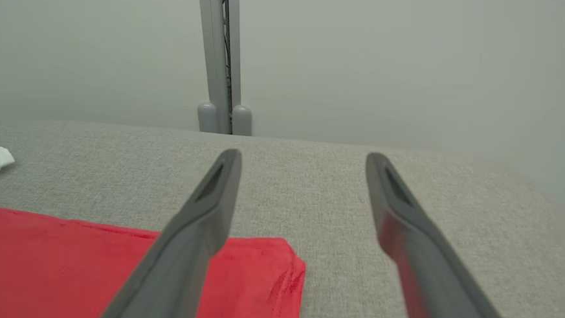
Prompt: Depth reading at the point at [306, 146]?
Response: approximately 36.9 centimetres

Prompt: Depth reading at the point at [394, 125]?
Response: approximately 62.4 centimetres

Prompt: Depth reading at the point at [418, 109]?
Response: approximately 59.2 centimetres

